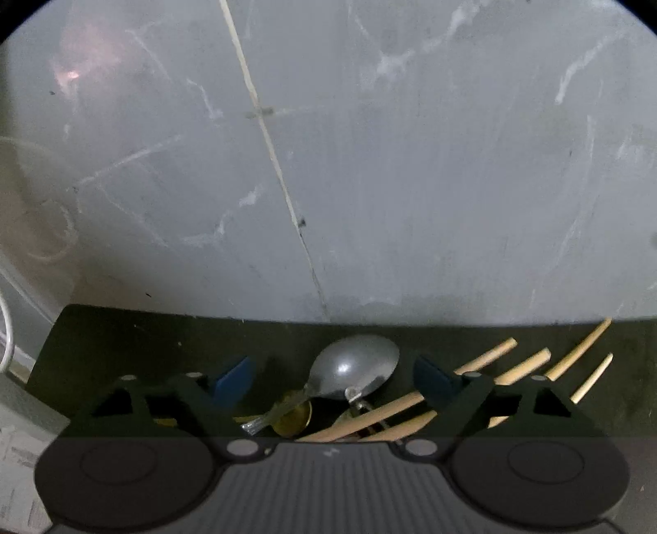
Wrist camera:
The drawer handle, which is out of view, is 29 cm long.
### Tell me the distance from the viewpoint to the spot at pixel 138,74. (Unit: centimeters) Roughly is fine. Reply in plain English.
9 centimeters or so.

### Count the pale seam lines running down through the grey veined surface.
One

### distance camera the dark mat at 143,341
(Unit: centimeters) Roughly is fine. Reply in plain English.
Estimated at 23 centimeters.

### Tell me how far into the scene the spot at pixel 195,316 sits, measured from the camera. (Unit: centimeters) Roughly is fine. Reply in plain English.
The spot at pixel 195,316 sits about 24 centimeters away.

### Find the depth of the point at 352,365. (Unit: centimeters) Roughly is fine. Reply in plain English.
About 15 centimeters.

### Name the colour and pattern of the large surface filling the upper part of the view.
Grey with whitish marble veins

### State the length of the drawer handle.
29 cm

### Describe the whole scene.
A dark gripper reaches in from the bottom of the view, over a dark surface holding a shiny metal spoon-shaped utensil and several light wooden sticks or handles. Something gold-coloured is partly hidden behind the gripper. Beyond the dark surface is a grey, marble-veined area crossed by a pale seam.

